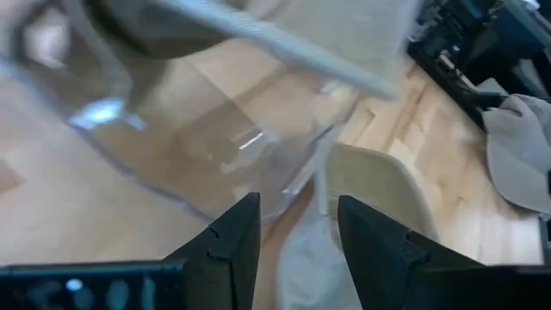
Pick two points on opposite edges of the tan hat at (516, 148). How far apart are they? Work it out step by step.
True size: about 20.9 cm
Edges: (516, 95), (516, 204)
Size in the image = 204 - 95 = 109 px
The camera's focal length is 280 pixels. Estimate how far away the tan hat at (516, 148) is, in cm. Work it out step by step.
Distance = focal length * true size / size in the image = 280 * 20.9 / 109 = 53.7 cm
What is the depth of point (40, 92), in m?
0.212
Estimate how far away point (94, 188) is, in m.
0.198
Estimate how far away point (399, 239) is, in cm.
7.0
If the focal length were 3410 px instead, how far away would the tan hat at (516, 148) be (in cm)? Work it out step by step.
Distance = focal length * true size / size in the image = 3410 * 20.9 / 109 = 653.8 cm
